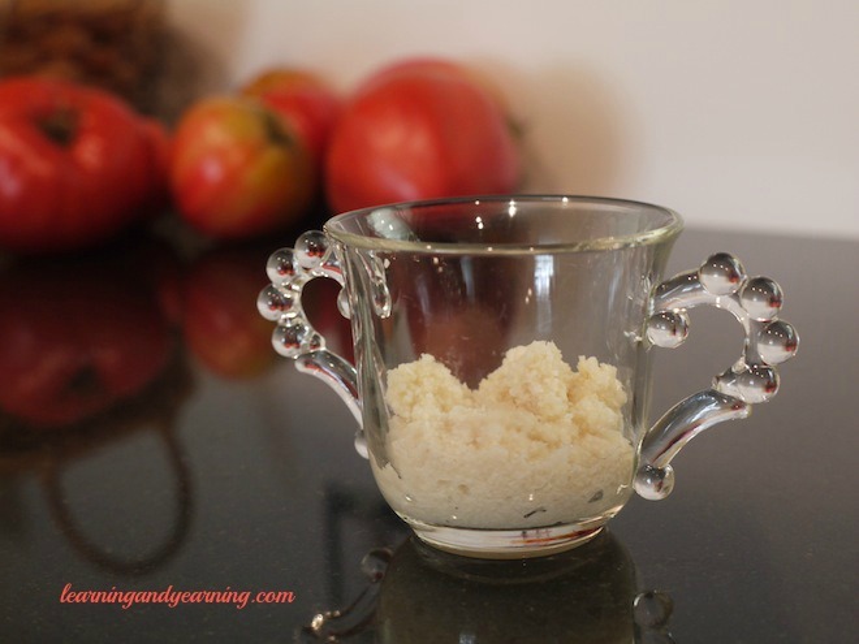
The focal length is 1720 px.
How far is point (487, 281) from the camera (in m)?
0.366
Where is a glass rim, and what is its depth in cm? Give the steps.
Location: (505, 247)
Edge pixels: (323, 229), (682, 224)
Apparent size = √((682 - 323)² + (229 - 224)²) = 359 px
Physical size ≈ 7.7 cm
Distance from the camera = focal length × physical size / apparent size = 1720 × 7.7 / 359 = 36.9 cm
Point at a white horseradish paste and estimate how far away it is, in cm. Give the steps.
Location: (506, 441)
Edge pixels: (371, 459), (626, 439)
Apparent size = √((626 - 371)² + (459 - 439)²) = 256 px
Physical size ≈ 5.5 cm
Distance from the camera = focal length × physical size / apparent size = 1720 × 5.5 / 256 = 37.0 cm
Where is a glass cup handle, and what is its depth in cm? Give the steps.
Location: (726, 385)
Edge pixels: (659, 497), (742, 266)
Apparent size = √((742 - 659)² + (497 - 266)²) = 245 px
Physical size ≈ 5.3 cm
Distance from the camera = focal length × physical size / apparent size = 1720 × 5.3 / 245 = 37.2 cm
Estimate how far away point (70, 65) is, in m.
0.871
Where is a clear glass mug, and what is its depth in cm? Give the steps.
Location: (519, 359)
Edge pixels: (273, 336), (777, 379)
Apparent size = √((777 - 273)² + (379 - 336)²) = 506 px
Physical size ≈ 11.0 cm
Distance from the camera = focal length × physical size / apparent size = 1720 × 11.0 / 506 = 37.4 cm
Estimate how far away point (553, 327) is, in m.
0.371
